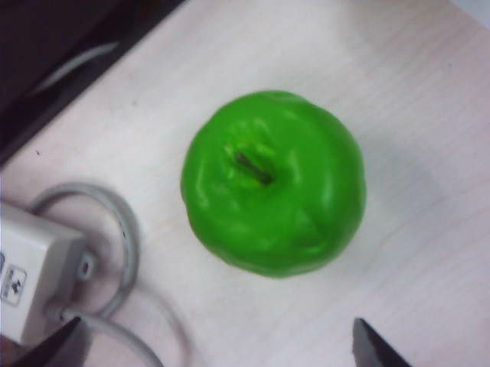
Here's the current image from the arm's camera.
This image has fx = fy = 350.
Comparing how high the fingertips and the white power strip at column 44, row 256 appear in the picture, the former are lower.
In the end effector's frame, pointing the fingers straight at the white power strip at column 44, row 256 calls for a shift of 0.096 m to the left and 0.039 m down.
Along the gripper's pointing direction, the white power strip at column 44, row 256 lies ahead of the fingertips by 0.071 m.
